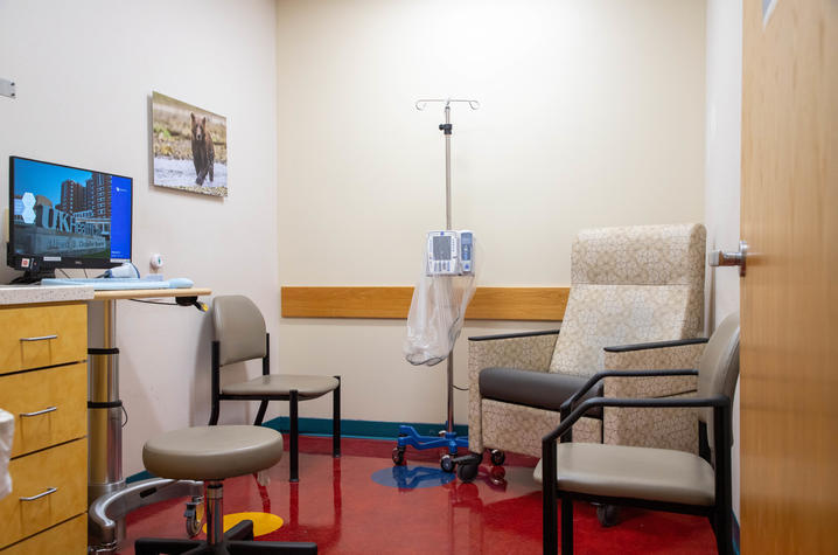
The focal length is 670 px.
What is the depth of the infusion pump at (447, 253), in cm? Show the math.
Edges: (426, 253), (475, 253)
Physical span ≈ 23.9 cm
Span in pixels = 475 - 426 = 49 px
Distance = focal length * physical span / span in pixels = 670 * 23.9 / 49 = 326.8 cm
